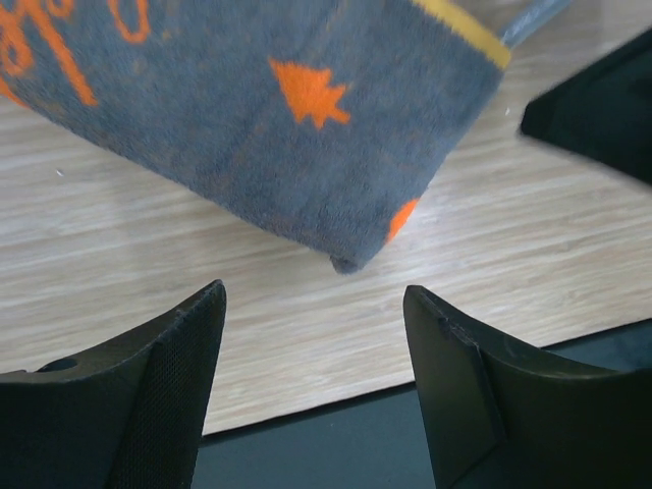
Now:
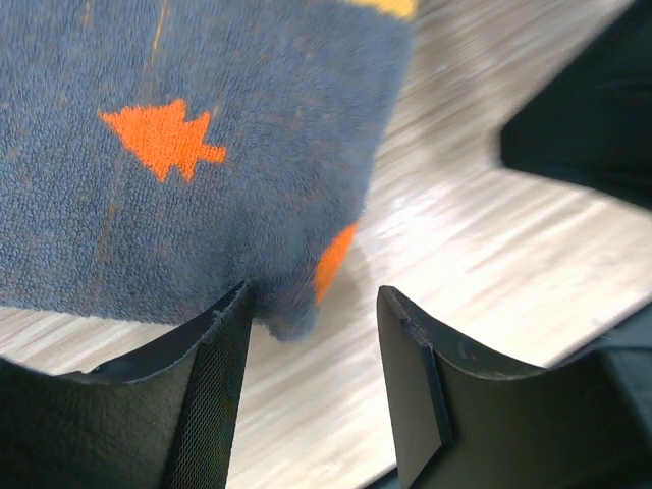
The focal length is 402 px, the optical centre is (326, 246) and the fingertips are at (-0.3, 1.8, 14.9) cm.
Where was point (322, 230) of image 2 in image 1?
[398, 195]
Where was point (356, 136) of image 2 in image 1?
[441, 136]
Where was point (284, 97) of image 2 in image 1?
[401, 93]
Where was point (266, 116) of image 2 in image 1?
[384, 102]
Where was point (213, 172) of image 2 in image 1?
[337, 128]
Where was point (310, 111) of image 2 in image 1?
[415, 108]
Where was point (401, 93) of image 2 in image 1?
[477, 119]
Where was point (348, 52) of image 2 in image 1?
[456, 78]
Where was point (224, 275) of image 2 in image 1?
[318, 206]
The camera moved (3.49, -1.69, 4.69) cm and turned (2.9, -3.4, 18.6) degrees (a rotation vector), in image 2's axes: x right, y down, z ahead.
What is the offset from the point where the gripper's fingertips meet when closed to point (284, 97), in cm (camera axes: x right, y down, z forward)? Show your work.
Match in image 1: (401, 93)
Lens distortion: small
Corrected for the turn = (401, 93) rotated by (-2.9, 3.4, -18.6) degrees = (375, 95)
Parallax in x = 375 - 284 = 91 px
Pixels from centre = 375 - 326 = 49 px
Depth = (focal length * move right - pixels from centre * move ahead) / parallax = (402 * 3.49 - 49 * 4.69) / 91 = (1402.98 - 229.81) / 91 = 1173.17 / 91 = 12.9 cm
Right of the camera = (x - centre x) * depth / focal length = (284 - 326) * 12.9 / 402 = -1.3 cm
Down from the camera = (y - centre y) * depth / focal length = (97 - 246) * 12.9 / 402 = -4.8 cm
Offset = (right, down, depth) - fingertips = (-1.3, -4.8, 12.9) - (-0.3, 1.8, 14.9) = (-1.0, -6.6, -2.0) cm
Would the fingertips close on that exact spot? no
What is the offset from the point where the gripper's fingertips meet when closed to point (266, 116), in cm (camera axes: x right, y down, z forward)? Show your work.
Match in image 1: (384, 102)
Lens distortion: small
Corrected for the turn = (384, 102) rotated by (-2.9, 3.4, -18.6) degrees = (361, 109)
Parallax in x = 361 - 266 = 95 px
Pixels from centre = 361 - 326 = 35 px
Depth = (focal length * move right - pixels from centre * move ahead) / parallax = (402 * 3.49 - 35 * 4.69) / 95 = (1402.98 - 164.15) / 95 = 1238.83 / 95 = 13.0 cm
Right of the camera = (x - centre x) * depth / focal length = (266 - 326) * 13.0 / 402 = -1.9 cm
Down from the camera = (y - centre y) * depth / focal length = (116 - 246) * 13.0 / 402 = -4.2 cm
Offset = (right, down, depth) - fingertips = (-1.9, -4.2, 13.0) - (-0.3, 1.8, 14.9) = (-1.6, -6.0, -1.9) cm
Would the fingertips close on that exact spot? no
